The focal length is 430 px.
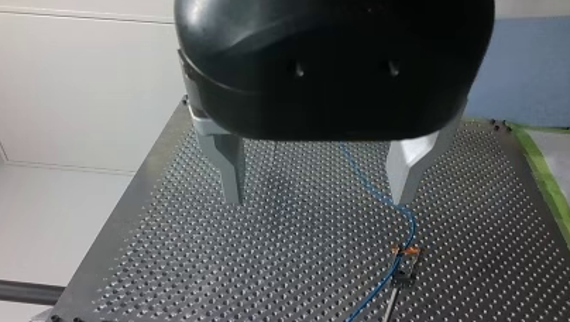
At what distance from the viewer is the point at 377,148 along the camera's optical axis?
94.9 cm

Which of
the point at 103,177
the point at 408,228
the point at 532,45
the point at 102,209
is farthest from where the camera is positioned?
the point at 103,177

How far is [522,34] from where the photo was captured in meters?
1.328

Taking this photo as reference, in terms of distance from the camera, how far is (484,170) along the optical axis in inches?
35.42

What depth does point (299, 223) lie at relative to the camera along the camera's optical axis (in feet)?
2.443

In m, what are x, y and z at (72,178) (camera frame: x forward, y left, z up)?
(1.873, 0.924, -0.077)

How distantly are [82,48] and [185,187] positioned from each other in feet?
3.422

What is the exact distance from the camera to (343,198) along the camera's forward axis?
805mm

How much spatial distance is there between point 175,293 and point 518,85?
1.055m

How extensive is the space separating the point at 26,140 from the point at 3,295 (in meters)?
1.419

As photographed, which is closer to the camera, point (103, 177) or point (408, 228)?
point (408, 228)

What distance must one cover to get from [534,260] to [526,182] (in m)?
0.227

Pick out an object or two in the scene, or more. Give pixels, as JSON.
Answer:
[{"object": "clip", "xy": [407, 252]}]

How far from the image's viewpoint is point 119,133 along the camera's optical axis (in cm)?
178.0

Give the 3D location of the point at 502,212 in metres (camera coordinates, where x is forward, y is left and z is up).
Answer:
(0.792, -0.403, -0.095)

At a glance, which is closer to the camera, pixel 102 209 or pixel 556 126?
pixel 556 126

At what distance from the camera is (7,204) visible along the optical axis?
172.0cm

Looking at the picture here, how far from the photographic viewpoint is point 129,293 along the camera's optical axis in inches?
24.05
